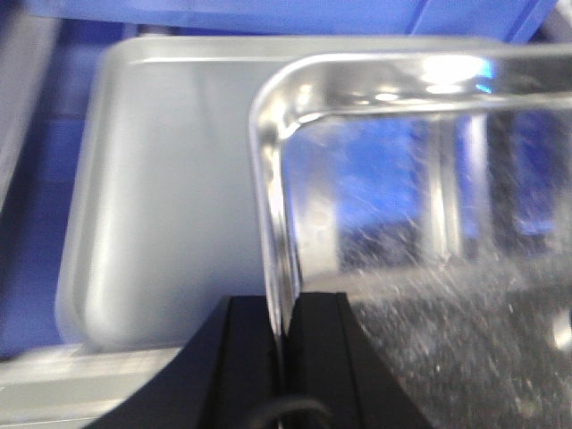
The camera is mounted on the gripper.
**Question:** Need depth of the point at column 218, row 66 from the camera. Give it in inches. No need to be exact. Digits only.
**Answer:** 13

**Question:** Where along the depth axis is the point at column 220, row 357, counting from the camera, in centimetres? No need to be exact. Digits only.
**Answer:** 8

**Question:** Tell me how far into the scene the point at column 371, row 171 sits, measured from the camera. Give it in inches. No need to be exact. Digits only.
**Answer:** 8

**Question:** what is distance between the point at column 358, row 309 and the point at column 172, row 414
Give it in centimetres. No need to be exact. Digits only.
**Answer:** 11

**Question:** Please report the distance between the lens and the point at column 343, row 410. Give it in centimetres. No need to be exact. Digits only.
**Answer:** 7

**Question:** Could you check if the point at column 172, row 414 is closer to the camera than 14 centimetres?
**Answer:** Yes

